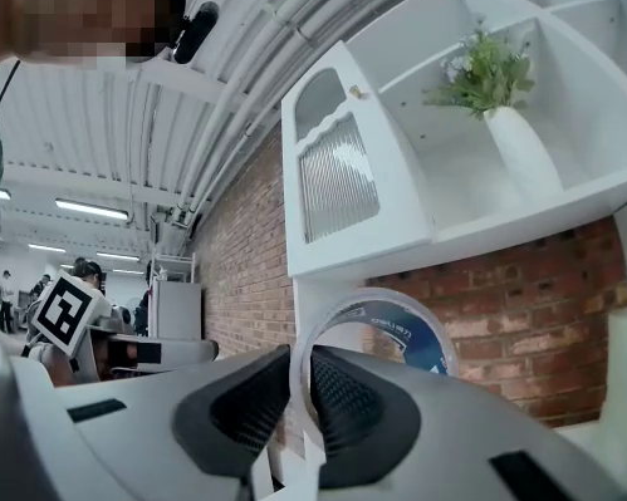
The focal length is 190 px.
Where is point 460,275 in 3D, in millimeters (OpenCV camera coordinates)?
(394, 64, 444)

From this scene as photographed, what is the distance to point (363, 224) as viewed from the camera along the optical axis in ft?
1.006

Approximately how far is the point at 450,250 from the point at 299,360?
12.76 inches

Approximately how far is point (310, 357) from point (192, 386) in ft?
0.211

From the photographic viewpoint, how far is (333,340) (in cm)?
45.8

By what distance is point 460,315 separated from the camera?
0.427 m

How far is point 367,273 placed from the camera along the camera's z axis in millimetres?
475

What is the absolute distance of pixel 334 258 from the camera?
0.341 metres

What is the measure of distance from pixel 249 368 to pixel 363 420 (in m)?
0.055

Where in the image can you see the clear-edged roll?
(400, 324)

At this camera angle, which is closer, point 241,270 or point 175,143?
point 241,270

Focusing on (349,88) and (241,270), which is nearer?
(349,88)

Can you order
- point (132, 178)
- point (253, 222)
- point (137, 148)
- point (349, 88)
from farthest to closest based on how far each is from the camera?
1. point (132, 178)
2. point (137, 148)
3. point (253, 222)
4. point (349, 88)

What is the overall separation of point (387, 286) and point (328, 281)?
0.217m

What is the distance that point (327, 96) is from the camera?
0.426 m

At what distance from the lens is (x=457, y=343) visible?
416 mm

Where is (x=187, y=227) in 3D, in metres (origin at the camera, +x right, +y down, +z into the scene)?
(-2.082, -0.393, 2.791)

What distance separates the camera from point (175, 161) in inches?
76.75
